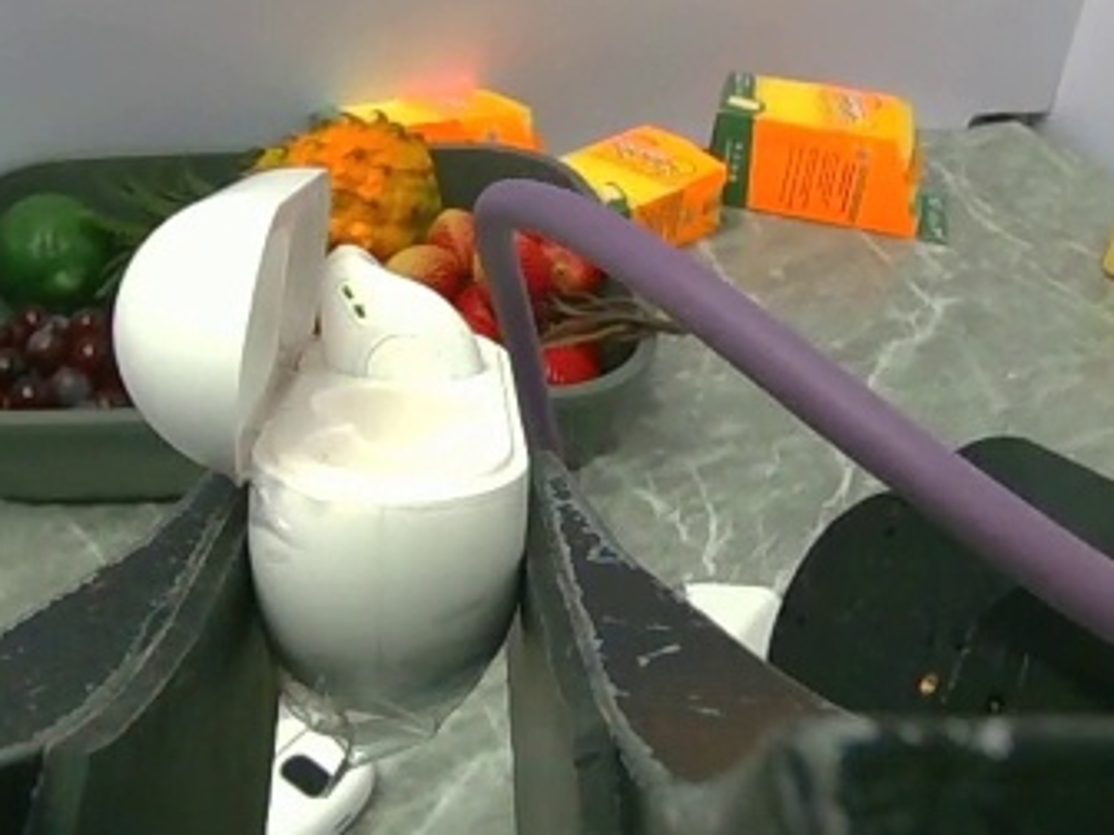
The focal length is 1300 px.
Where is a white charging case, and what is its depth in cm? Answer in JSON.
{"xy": [386, 482], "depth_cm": 10.6}
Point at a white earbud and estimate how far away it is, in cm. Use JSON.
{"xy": [386, 326], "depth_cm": 13.6}
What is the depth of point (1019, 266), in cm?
81.7
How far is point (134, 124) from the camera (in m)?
0.77
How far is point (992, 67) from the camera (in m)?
1.00
